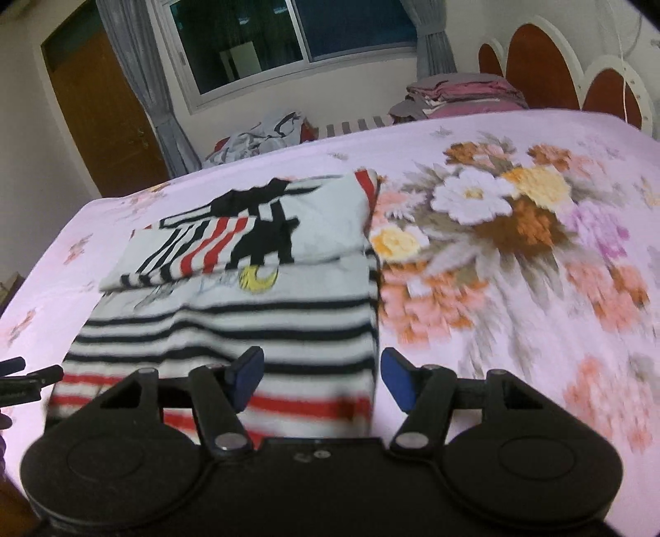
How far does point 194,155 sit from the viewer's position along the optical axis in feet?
6.61

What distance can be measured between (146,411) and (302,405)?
17.5 centimetres

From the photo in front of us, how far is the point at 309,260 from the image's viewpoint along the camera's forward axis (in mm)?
349

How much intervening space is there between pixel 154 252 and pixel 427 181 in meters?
0.47

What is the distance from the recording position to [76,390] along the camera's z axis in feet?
0.92

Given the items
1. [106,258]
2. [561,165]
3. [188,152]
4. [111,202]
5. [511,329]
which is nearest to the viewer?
[511,329]

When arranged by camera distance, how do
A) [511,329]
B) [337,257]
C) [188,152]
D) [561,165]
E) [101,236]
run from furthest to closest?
[188,152] → [101,236] → [561,165] → [337,257] → [511,329]

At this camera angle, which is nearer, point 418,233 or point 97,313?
point 418,233

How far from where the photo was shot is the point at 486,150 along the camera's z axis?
470 millimetres

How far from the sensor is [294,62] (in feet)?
5.53

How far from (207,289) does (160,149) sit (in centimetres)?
210.4

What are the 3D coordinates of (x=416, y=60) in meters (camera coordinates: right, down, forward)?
(0.606, -1.460, 1.576)

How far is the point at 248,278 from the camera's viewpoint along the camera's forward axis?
355 millimetres

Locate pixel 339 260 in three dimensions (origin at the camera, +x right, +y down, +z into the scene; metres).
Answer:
(0.017, -0.023, 0.336)

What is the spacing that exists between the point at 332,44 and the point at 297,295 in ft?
6.69

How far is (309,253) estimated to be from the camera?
0.35 metres

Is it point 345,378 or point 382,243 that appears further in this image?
point 382,243

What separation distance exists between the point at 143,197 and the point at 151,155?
1676 millimetres

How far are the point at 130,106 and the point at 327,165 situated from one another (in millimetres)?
2178

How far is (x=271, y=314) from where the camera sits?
0.993ft

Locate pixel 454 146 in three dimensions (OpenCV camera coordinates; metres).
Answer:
(0.249, -0.256, 0.508)

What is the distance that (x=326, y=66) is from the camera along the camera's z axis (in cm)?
167.0
